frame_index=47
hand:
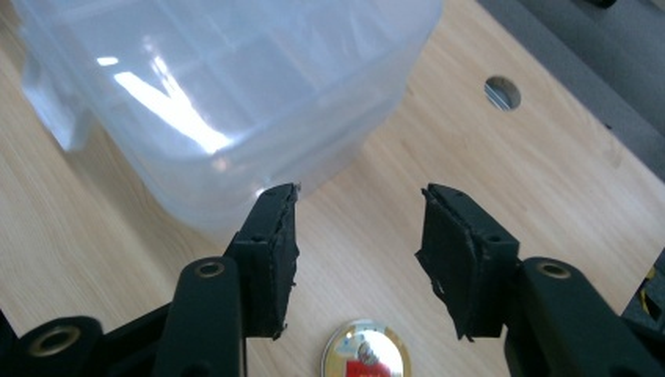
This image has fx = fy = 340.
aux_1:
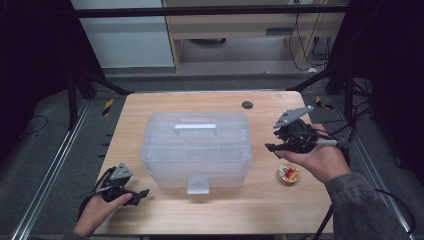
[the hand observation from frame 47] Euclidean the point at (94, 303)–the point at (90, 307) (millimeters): 4
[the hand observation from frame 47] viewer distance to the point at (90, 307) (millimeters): 258
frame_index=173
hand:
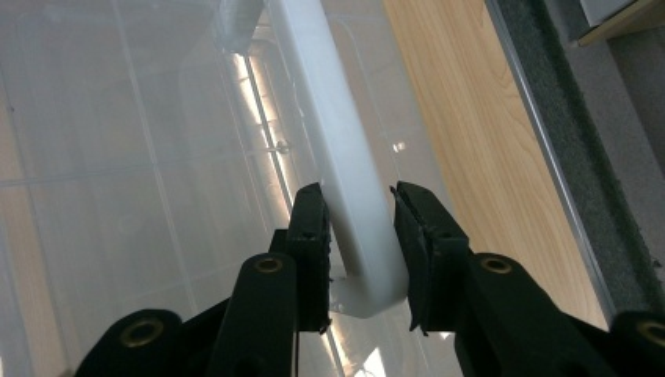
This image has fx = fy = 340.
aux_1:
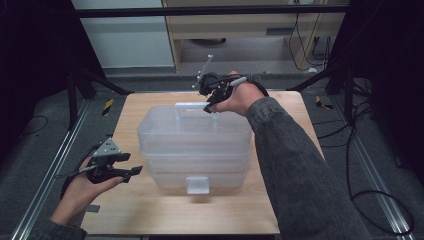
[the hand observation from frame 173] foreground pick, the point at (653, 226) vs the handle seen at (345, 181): handle seen at (345, 181)
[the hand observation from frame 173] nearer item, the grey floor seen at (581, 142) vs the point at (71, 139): point at (71, 139)
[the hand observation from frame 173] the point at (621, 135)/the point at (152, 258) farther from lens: point at (621, 135)
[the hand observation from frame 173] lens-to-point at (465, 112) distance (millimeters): 395
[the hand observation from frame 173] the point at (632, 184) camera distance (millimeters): 1184
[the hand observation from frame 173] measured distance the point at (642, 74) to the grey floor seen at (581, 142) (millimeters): 420
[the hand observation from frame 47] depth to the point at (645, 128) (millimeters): 1291
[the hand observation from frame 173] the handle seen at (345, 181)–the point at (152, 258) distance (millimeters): 273
